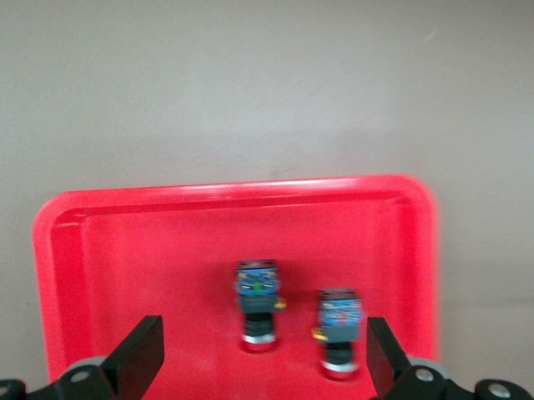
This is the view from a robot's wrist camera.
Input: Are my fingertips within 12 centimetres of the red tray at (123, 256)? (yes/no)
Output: no
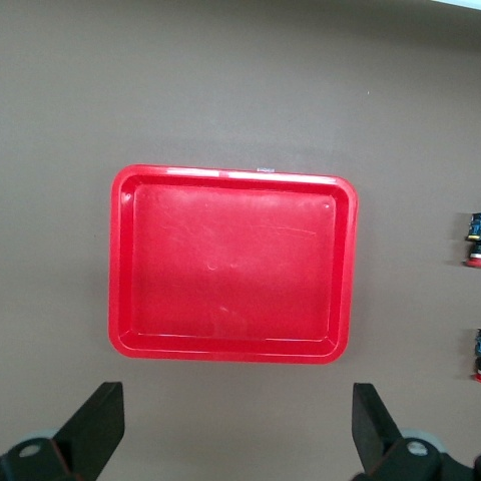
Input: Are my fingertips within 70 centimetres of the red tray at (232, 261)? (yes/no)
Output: yes
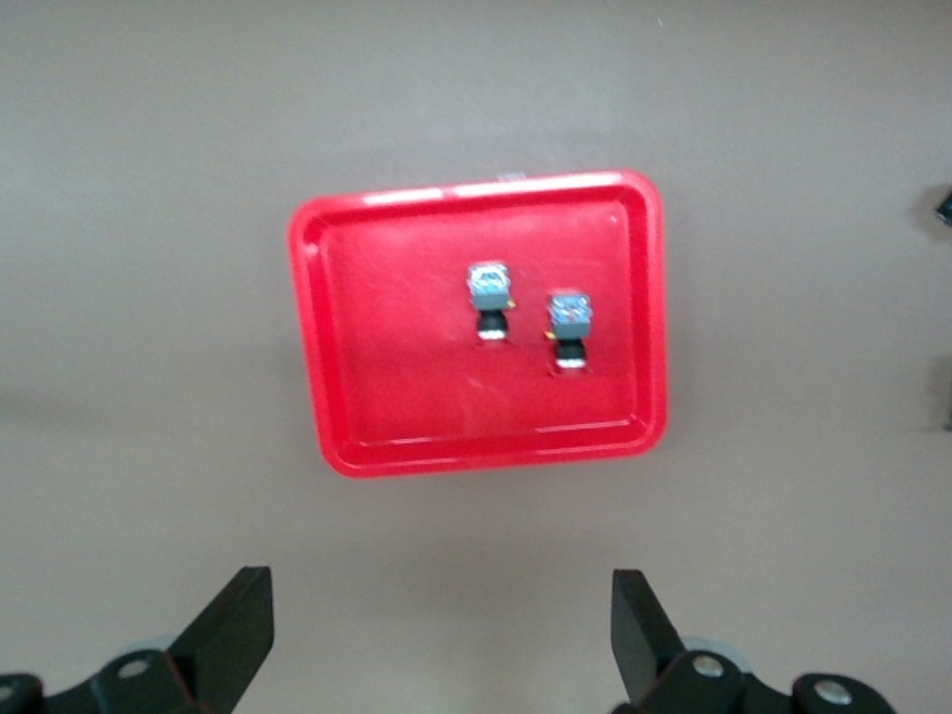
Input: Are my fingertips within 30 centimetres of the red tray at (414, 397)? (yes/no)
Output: no
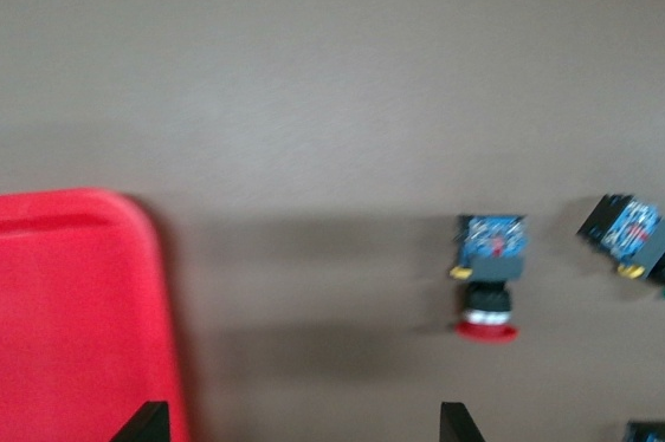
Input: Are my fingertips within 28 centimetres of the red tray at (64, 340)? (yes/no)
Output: yes
